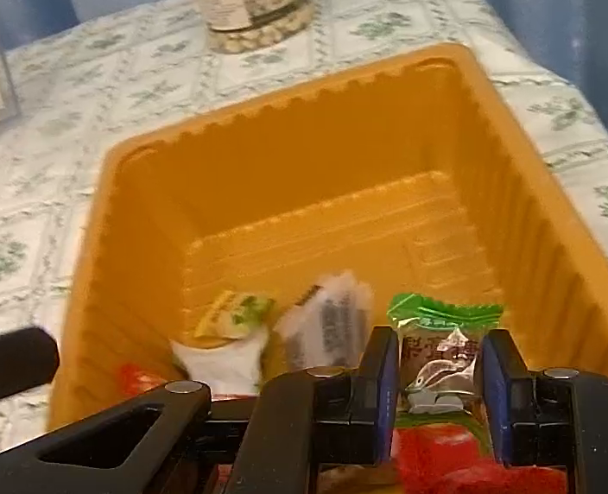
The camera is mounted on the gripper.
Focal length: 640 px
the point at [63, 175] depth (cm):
48.3
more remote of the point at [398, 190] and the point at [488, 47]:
point at [488, 47]
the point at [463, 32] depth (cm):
45.4
